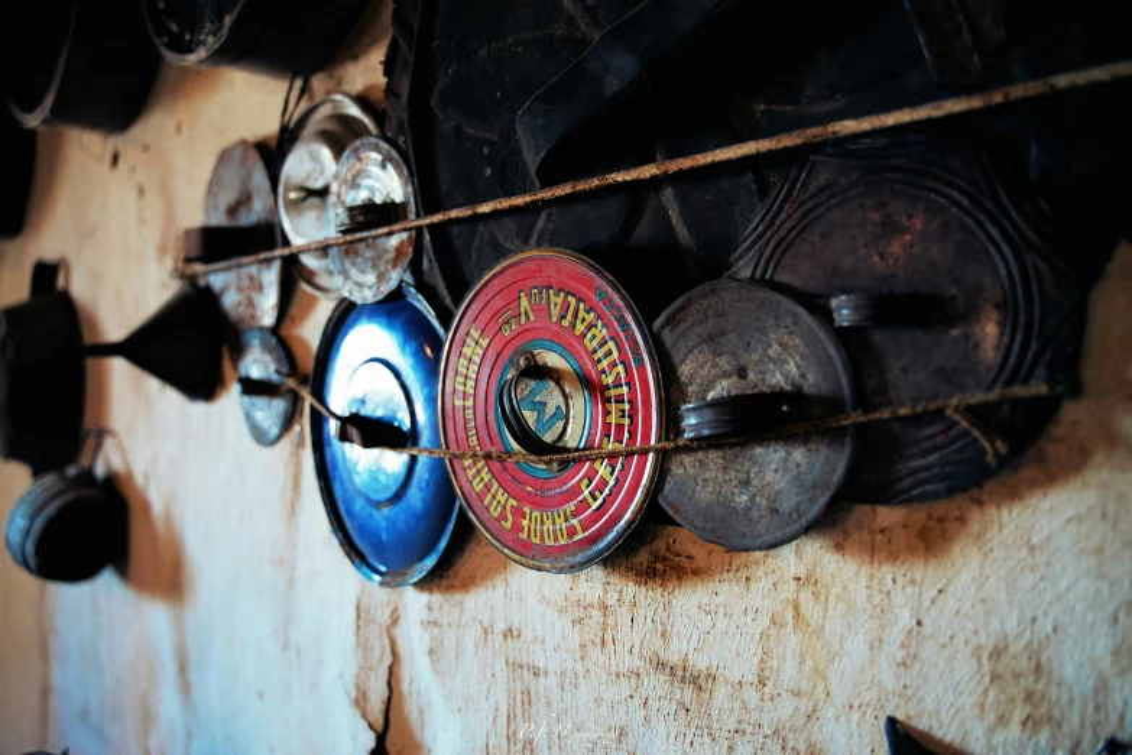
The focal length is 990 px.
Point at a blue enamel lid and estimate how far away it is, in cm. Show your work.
Pixel: (401, 395)
Opposite edges: (378, 303), (392, 586)
Size in the image = √((392 - 378)² + (586 - 303)²) = 283 px
Physical size ≈ 23.8 cm
Depth = focal length · physical size / size in the image = 990 · 23.8 / 283 = 83.3 cm
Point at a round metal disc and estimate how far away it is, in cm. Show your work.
Pixel: (552, 408)
Opposite edges: (541, 249), (564, 570)
Size in the image = √((564 - 541)² + (570 - 249)²) = 322 px
Physical size ≈ 22.0 cm
Depth = focal length · physical size / size in the image = 990 · 22.0 / 322 = 67.6 cm
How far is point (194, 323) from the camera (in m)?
1.070
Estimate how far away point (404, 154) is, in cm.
79.8
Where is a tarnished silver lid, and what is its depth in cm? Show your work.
Pixel: (317, 181)
Opposite edges: (304, 287), (333, 94)
Size in the image = √((333 - 304)² + (287 - 94)²) = 195 px
Physical size ≈ 17.8 cm
Depth = focal length · physical size / size in the image = 990 · 17.8 / 195 = 90.4 cm
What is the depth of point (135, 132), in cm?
125.6
